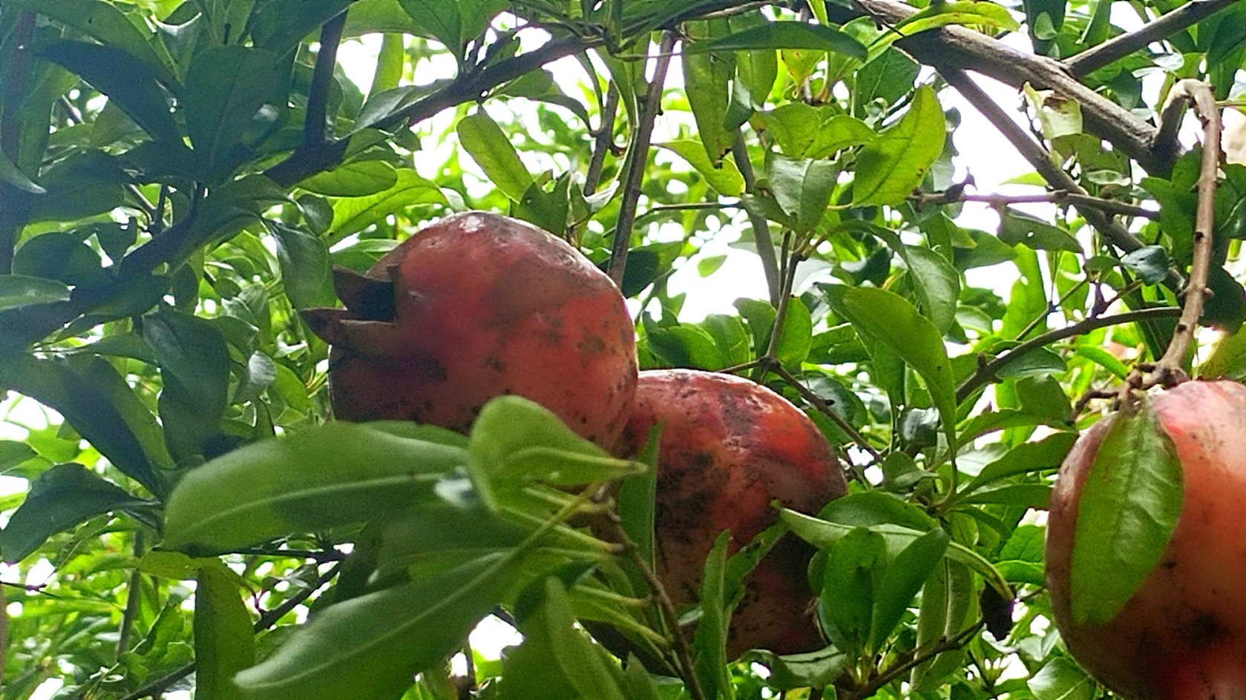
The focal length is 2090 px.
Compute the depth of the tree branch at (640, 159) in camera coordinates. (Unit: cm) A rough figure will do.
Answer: 66 cm.
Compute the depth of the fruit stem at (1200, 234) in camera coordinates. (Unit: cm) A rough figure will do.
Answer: 54 cm.
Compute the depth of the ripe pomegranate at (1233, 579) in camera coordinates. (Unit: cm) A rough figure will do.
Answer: 51 cm.
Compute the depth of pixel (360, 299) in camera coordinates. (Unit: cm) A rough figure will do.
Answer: 57 cm.
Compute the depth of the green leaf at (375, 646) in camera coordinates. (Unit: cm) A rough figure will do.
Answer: 43 cm.
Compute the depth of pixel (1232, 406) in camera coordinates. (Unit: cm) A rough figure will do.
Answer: 54 cm.
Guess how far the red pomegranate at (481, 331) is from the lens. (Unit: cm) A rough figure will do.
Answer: About 55 cm.
